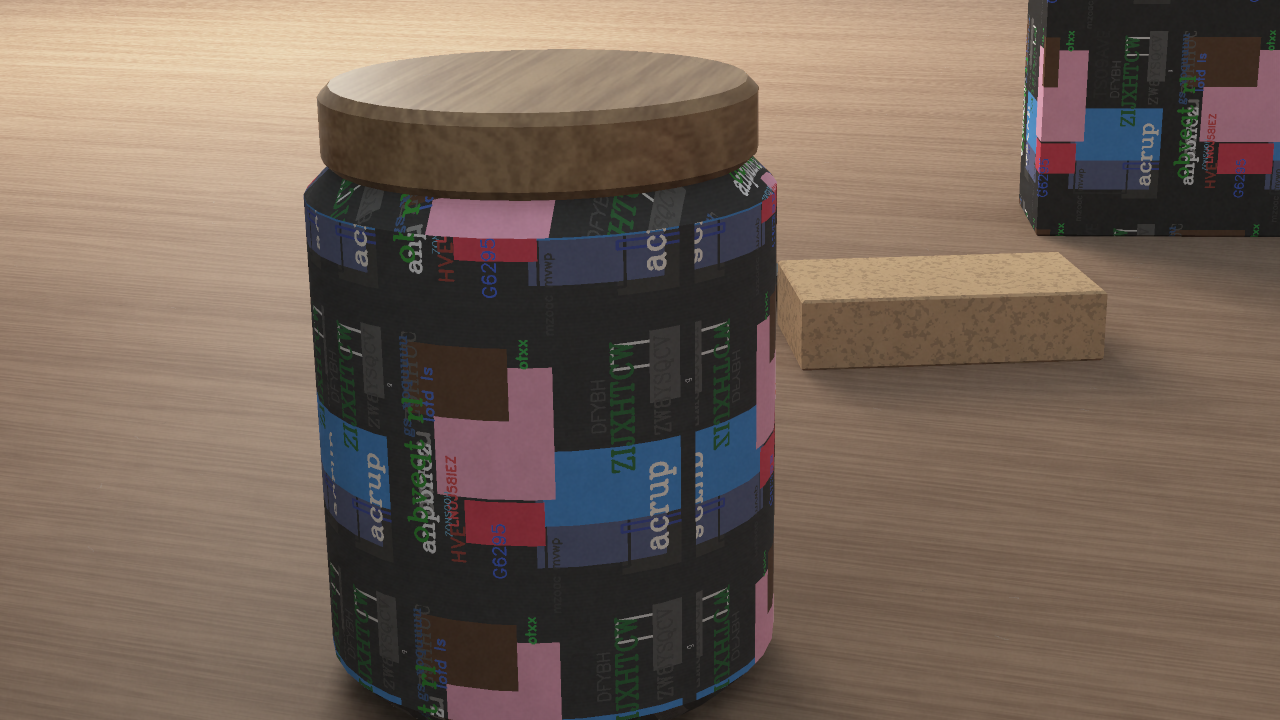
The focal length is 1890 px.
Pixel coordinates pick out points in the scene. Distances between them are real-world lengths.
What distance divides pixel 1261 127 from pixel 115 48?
2.706 feet

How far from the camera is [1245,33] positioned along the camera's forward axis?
0.692 meters

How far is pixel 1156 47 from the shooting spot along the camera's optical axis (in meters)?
0.696

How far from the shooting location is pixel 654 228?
318 millimetres

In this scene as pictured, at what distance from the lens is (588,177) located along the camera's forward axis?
315mm

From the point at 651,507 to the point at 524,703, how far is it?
4.3cm

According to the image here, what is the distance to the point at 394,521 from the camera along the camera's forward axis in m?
0.337

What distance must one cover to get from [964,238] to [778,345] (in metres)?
0.160

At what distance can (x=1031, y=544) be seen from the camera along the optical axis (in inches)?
17.02

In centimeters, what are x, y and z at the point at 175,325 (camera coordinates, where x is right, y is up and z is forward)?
(-15.2, 1.1, 61.7)

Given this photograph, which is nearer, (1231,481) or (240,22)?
(1231,481)

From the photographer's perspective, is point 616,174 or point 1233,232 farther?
point 1233,232

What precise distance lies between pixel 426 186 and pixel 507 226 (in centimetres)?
1.6

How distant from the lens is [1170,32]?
69.4cm

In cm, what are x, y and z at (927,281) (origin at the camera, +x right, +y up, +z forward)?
(8.7, 2.4, 57.3)

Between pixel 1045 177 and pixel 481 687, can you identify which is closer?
pixel 481 687

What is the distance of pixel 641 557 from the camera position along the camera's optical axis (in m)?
0.334
